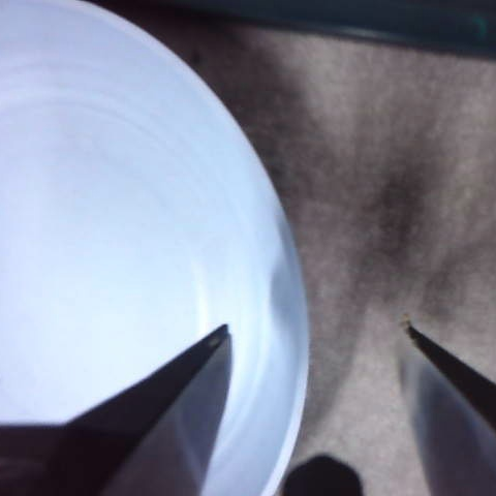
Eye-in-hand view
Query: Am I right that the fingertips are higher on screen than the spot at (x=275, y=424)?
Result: yes
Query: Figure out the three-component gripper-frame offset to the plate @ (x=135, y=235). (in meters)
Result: 0.059m to the left, 0.020m up, 0.030m forward
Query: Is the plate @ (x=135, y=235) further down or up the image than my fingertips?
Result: up
